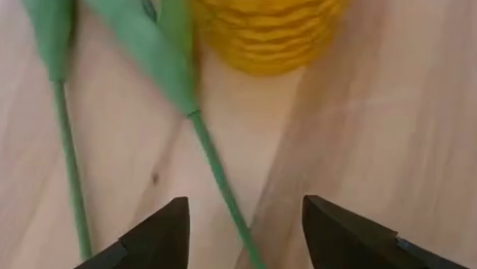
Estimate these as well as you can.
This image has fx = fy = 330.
1. The gripper must shift which way to line up with the thin green plastic stem near <195, 117>, left or right?
With respect to the fingers, the thin green plastic stem near <195, 117> is located on the left.
2. Question for the scene: gripper goes 10 cm ahead in its facing direction — is the thin green plastic stem near <195, 117> still beyond it?
no
3. Could you tell me the side and height adjustment to line the gripper up with the yellow vase near <266, 9>?
Lining the jaws up with the yellow vase near <266, 9> requires a translation of 0.5 cm right and 6.2 cm up.
4. How far forward is the yellow vase near <266, 9>, measured from the fingertips along where the gripper points?
To be level with the yellow vase near <266, 9>, the gripper must still advance 0.8 cm.
